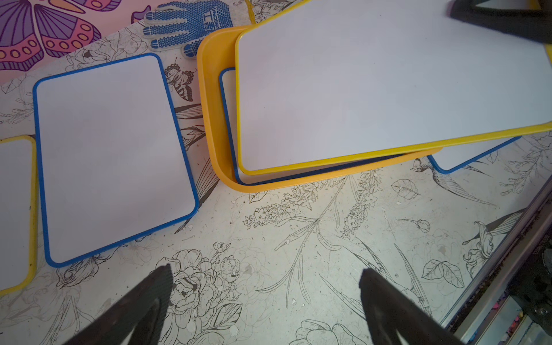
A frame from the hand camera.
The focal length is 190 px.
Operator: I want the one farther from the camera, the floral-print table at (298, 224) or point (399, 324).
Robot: floral-print table at (298, 224)
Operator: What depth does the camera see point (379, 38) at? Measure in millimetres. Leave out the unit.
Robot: 219
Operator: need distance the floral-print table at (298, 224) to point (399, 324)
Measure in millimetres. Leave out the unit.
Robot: 233
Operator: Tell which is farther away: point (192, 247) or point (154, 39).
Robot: point (154, 39)
